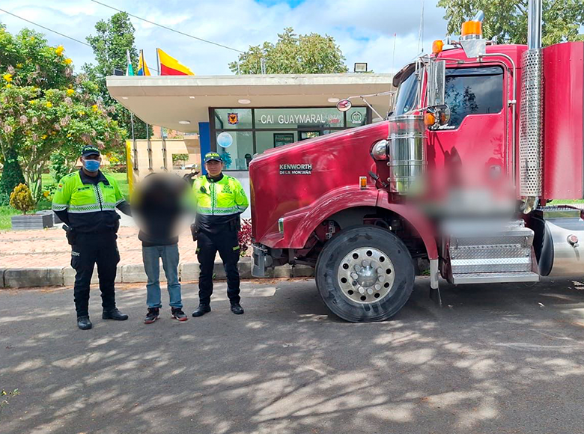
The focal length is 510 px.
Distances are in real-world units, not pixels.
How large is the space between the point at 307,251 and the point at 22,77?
51.3 feet

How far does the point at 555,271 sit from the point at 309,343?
8.49 ft

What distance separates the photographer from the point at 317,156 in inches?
203

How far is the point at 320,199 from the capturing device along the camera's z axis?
16.6 feet

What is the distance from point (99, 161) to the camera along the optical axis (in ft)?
17.1

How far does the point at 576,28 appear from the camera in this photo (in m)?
18.2

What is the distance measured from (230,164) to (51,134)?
22.9ft

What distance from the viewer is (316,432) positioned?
9.80 ft

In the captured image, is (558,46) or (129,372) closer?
(129,372)

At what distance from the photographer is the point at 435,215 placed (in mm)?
5109

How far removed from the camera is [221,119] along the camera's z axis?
12.7 m

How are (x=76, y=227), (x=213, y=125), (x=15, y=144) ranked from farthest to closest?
1. (x=15, y=144)
2. (x=213, y=125)
3. (x=76, y=227)

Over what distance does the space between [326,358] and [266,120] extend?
934cm

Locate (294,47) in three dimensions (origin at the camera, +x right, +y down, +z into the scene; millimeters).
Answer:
(153, -9925, 30094)

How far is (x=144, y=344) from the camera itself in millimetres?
4641

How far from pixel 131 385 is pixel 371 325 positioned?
2293 mm

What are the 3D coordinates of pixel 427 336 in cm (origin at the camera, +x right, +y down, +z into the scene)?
(121, 107, 459)

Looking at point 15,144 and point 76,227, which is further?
point 15,144

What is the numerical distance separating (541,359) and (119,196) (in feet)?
13.8

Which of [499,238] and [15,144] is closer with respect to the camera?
[499,238]

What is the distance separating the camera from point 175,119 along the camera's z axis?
51.7 ft

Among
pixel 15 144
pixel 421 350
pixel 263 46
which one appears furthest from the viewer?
pixel 263 46

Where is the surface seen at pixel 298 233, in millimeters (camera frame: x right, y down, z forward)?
(62, 156, 4980)
